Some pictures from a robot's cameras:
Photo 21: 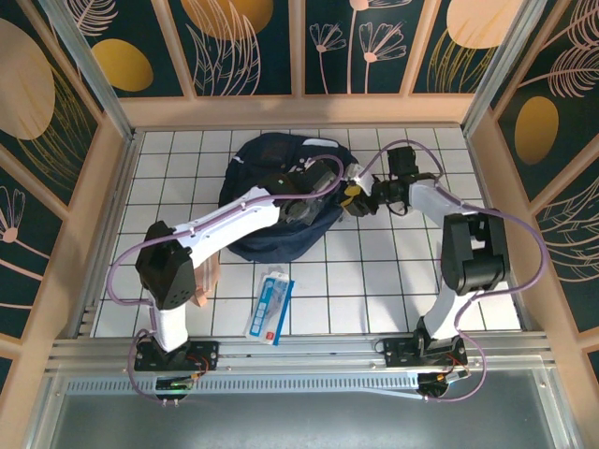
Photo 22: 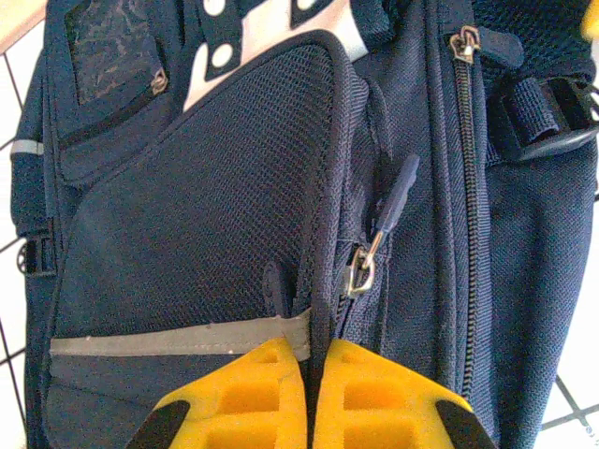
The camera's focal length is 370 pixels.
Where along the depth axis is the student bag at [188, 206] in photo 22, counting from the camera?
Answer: approx. 14.6 centimetres
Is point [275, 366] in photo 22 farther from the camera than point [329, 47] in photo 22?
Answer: no
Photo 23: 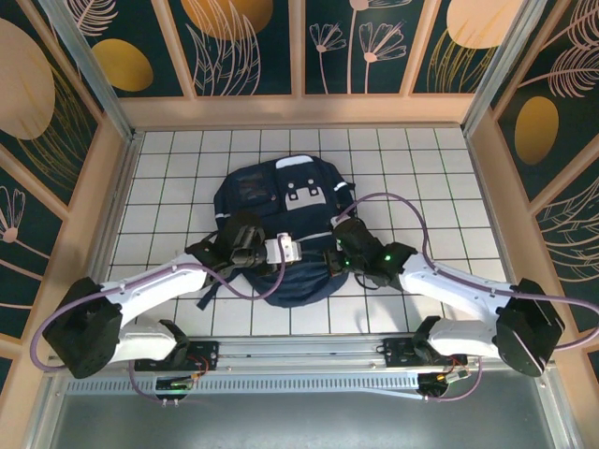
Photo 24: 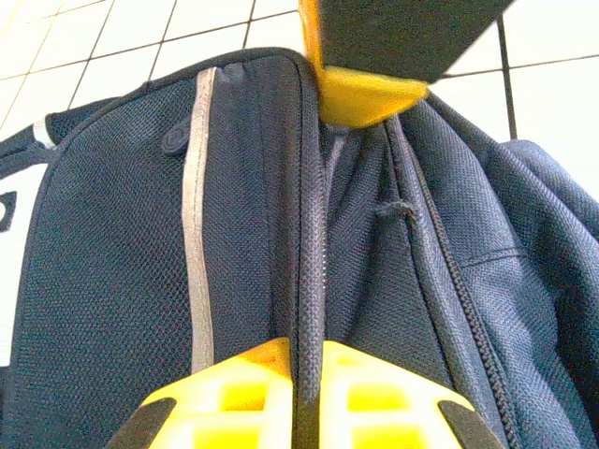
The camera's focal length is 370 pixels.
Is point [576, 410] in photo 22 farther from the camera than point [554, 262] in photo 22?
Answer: yes
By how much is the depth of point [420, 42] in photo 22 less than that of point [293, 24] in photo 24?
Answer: 18.0 centimetres
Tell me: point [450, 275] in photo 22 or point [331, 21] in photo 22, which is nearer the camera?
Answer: point [450, 275] in photo 22
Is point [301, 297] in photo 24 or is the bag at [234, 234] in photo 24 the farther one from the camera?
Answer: the bag at [234, 234] in photo 24
